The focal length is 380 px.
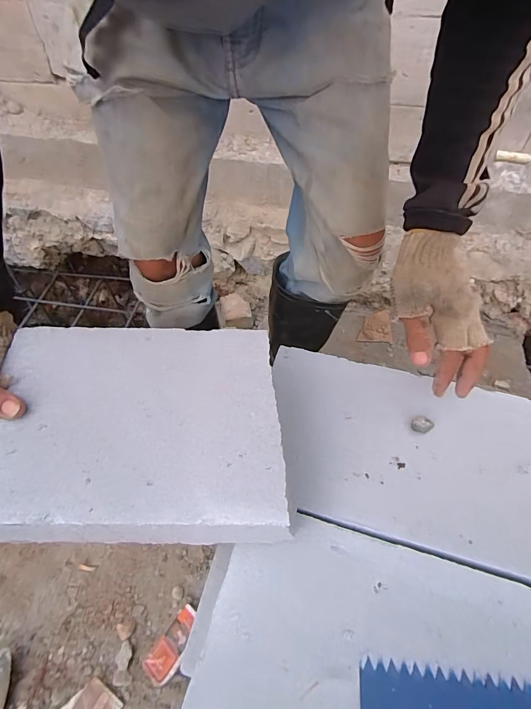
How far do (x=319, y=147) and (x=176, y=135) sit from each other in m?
0.167

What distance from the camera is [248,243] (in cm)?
134.0

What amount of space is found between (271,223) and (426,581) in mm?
1148

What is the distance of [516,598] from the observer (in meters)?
0.350

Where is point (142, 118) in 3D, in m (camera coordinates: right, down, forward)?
(-0.138, -0.265, 0.423)

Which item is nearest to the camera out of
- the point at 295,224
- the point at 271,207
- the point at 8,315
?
the point at 8,315

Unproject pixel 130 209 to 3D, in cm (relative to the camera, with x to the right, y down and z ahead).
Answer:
(-17.1, -18.2, 47.3)

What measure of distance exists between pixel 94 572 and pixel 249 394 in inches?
24.98

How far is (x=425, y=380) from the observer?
468mm

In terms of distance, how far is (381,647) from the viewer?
1.097 feet

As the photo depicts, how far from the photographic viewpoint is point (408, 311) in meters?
0.361

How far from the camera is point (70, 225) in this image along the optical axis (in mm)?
1372

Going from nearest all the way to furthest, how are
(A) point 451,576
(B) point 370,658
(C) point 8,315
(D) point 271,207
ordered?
(B) point 370,658 → (A) point 451,576 → (C) point 8,315 → (D) point 271,207

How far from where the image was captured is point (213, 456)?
336 millimetres

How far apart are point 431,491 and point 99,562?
26.83 inches

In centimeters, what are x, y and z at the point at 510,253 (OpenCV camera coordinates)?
(80.9, -33.4, 124.1)

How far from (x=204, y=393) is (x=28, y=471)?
0.165 metres

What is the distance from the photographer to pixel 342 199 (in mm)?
454

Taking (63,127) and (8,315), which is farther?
(63,127)

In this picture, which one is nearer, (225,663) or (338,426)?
(225,663)

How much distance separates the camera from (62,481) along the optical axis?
12.61 inches

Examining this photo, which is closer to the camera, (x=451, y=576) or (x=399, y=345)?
(x=451, y=576)

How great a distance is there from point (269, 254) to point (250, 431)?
1.092 meters
